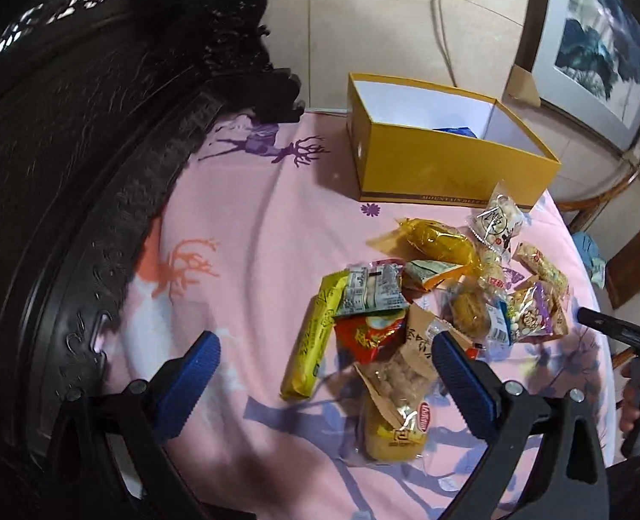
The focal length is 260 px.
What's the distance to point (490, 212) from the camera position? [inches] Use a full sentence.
Point (490, 212) sits 11.6 inches from the camera.

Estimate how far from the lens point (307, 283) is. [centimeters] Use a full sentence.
Seen from the camera, point (307, 283) lies at a depth of 28.5 centimeters.

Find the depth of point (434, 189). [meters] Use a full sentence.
The depth of point (434, 189) is 0.328 meters.

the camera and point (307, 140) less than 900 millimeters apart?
yes

